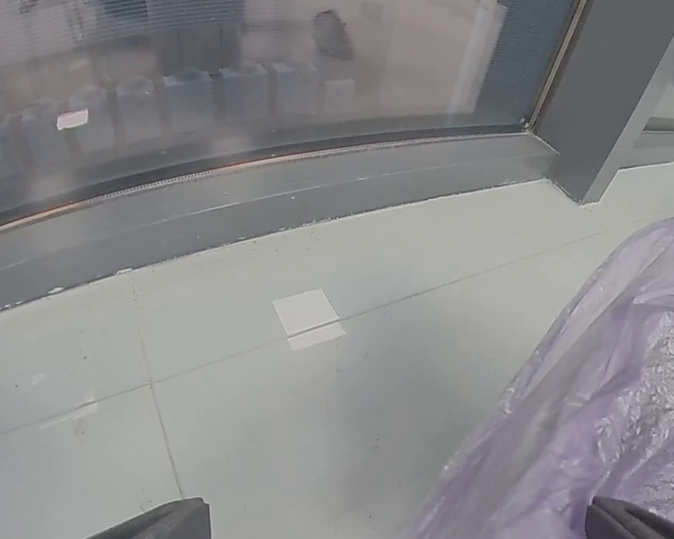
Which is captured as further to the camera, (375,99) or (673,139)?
(673,139)

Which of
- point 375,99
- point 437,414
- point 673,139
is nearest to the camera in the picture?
point 437,414

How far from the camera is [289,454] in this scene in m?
0.306

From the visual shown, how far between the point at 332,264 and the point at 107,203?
262 millimetres

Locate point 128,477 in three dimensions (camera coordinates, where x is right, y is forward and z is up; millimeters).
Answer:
(-168, 278, -160)

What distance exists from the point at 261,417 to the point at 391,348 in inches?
5.63

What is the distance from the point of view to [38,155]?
385 mm

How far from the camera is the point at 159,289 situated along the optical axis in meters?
0.411

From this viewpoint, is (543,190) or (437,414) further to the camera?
(543,190)

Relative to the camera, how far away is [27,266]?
360 mm

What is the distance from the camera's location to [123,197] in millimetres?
424

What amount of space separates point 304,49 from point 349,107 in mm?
101

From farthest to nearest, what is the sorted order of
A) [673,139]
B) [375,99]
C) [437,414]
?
1. [673,139]
2. [375,99]
3. [437,414]

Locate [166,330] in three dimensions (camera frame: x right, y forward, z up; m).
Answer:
(-0.167, 0.378, -0.056)

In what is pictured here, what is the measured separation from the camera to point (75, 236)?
1.267 feet

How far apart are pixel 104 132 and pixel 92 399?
0.911ft

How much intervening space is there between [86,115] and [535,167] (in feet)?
2.043

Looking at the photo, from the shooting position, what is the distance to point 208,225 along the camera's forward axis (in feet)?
1.431

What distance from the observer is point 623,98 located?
0.458 m

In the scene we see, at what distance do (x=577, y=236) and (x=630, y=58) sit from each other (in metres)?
0.268

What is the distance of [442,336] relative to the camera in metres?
0.409

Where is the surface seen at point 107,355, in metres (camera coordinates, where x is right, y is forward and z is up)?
(-0.218, 0.351, -0.076)

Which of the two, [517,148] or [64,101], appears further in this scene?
[517,148]
